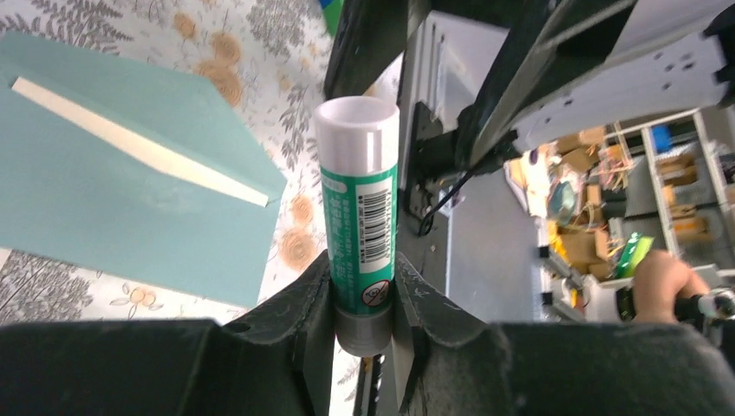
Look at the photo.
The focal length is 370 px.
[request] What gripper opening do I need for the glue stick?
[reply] About 1.8 centimeters
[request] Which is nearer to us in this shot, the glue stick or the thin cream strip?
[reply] The glue stick
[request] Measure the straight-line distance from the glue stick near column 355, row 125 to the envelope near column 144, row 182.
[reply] About 25.7 centimeters
